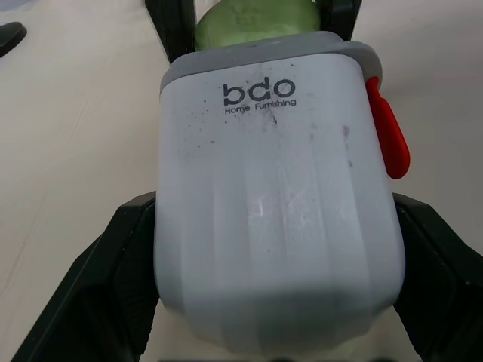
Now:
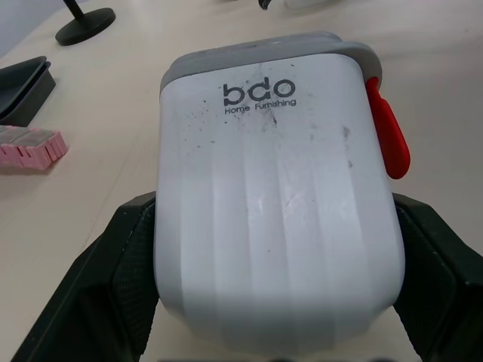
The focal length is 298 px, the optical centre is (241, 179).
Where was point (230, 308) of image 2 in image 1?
moved
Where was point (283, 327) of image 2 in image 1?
moved
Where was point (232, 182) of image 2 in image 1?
moved
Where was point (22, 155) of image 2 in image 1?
out of view
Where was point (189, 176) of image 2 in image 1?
moved
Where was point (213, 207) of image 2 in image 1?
moved
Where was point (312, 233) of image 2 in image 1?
moved
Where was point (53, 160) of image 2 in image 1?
out of view
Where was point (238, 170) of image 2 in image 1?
moved
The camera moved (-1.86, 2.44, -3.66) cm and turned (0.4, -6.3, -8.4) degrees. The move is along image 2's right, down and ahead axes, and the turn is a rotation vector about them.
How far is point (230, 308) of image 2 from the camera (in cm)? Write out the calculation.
In image 1: it moved, so can't triangulate
Estimated depth ~ 6.2 cm
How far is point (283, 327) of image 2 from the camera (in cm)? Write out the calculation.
In image 1: it moved, so can't triangulate
Estimated depth ~ 6.2 cm
